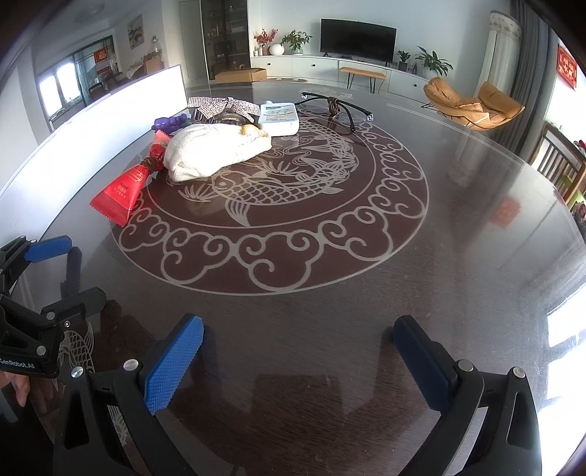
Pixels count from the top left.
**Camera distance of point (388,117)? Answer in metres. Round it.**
0.29 m

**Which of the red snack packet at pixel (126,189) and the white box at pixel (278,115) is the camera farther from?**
the white box

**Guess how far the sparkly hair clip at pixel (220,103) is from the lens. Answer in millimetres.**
190 mm

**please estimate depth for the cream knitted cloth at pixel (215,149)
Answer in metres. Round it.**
0.16 m

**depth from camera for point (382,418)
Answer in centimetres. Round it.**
8 cm

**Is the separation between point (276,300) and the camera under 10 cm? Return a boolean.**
false

